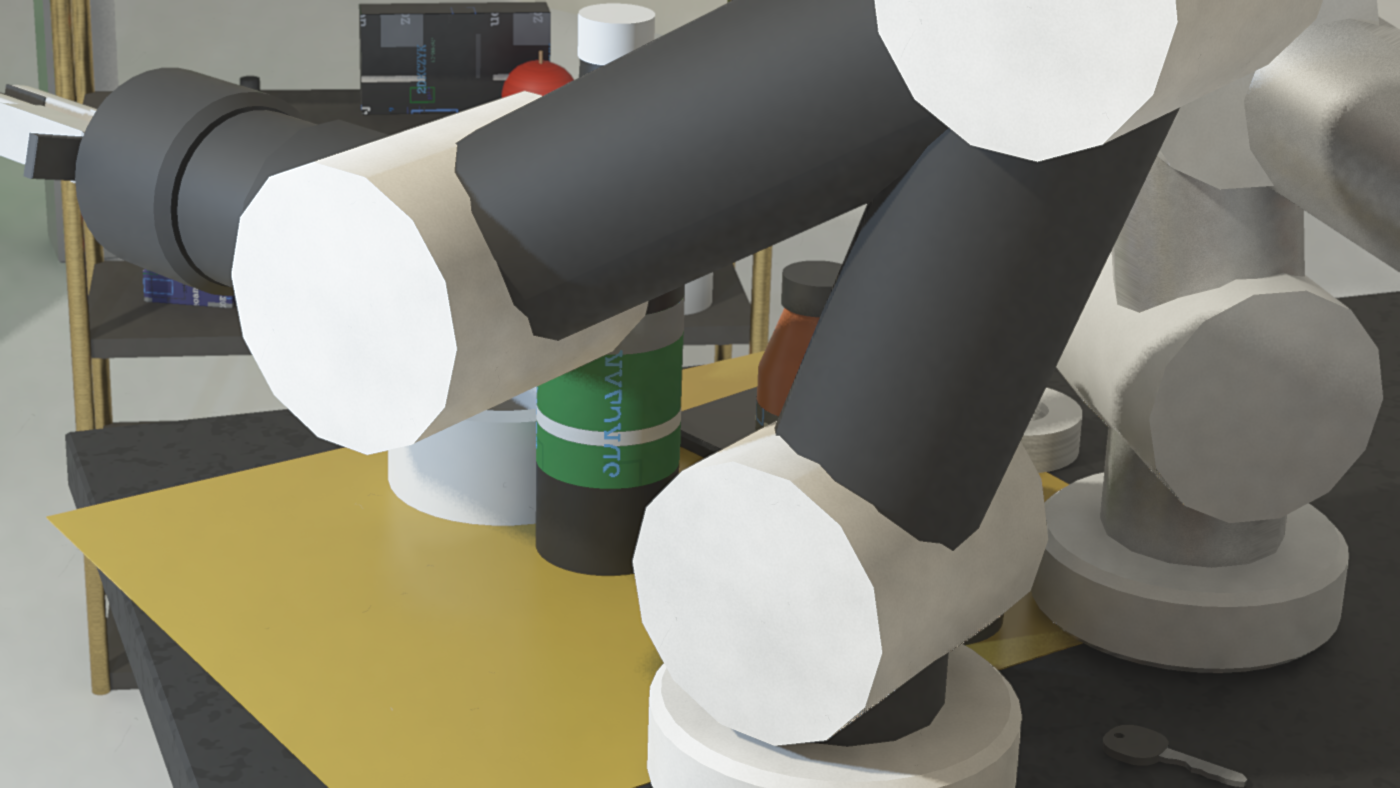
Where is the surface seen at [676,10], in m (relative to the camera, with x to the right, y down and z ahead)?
(-0.038, -0.617, 4.460)

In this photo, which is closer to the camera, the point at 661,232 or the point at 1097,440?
the point at 661,232

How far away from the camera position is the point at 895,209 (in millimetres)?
871

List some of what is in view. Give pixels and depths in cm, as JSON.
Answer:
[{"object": "key", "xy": [1156, 750], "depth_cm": 102.4}]

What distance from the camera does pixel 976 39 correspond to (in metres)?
0.81

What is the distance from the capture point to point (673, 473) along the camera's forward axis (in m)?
1.15

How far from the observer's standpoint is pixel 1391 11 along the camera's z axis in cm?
371.7

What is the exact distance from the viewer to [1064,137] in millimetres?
803

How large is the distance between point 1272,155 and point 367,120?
146.9 cm

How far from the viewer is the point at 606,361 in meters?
1.11

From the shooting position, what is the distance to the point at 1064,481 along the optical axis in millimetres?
1252

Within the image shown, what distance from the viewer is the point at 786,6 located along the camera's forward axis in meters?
0.86

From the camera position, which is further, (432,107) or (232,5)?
(232,5)

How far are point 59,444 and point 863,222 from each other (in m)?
2.17

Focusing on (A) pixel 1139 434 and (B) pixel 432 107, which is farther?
(B) pixel 432 107

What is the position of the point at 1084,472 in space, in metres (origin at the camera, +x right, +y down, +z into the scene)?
(0.175, 0.036, 1.261)

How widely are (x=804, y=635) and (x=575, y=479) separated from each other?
0.773ft

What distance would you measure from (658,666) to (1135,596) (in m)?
0.19
